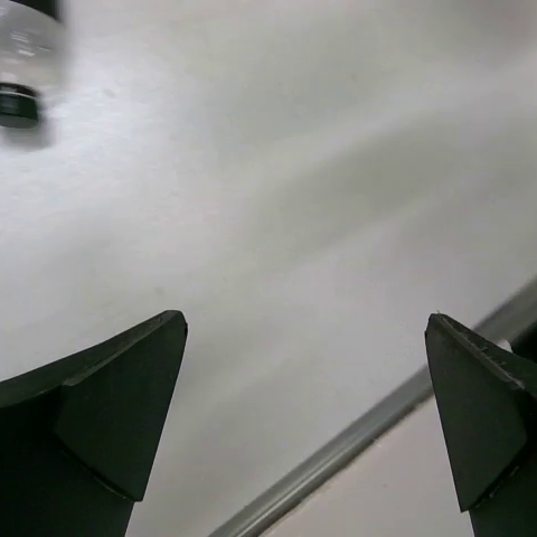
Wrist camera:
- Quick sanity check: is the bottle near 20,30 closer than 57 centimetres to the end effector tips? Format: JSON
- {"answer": true}
